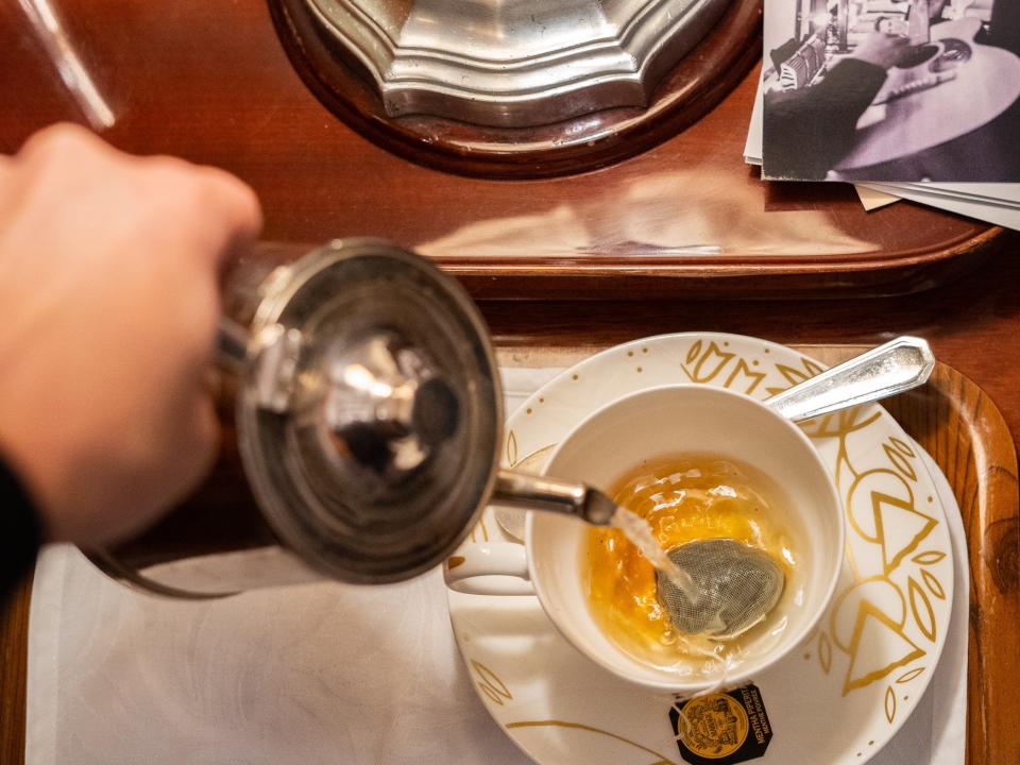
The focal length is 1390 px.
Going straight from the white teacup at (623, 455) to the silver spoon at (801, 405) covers 6 cm.
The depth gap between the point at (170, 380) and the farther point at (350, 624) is 13 cm.
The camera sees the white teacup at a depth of 45 cm.
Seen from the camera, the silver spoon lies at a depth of 45 cm.
